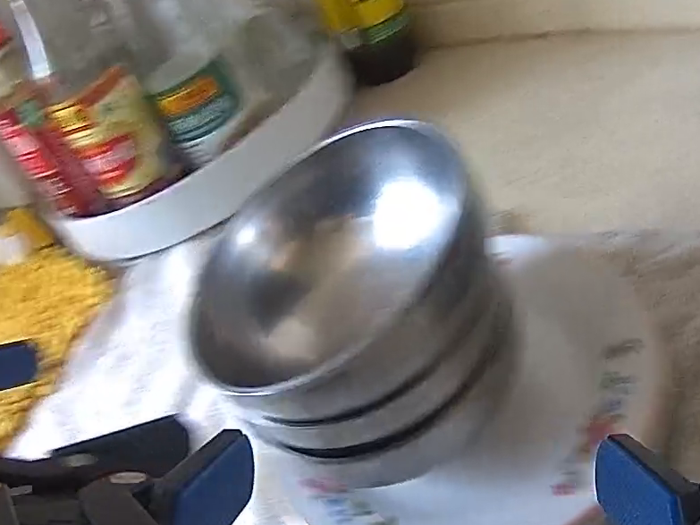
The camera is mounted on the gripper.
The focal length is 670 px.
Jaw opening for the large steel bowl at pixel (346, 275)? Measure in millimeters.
105mm
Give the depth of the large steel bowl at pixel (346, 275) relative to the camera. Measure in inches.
9.3in
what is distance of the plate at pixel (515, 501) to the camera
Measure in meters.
0.228m
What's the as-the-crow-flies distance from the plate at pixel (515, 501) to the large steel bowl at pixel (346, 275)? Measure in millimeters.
101mm
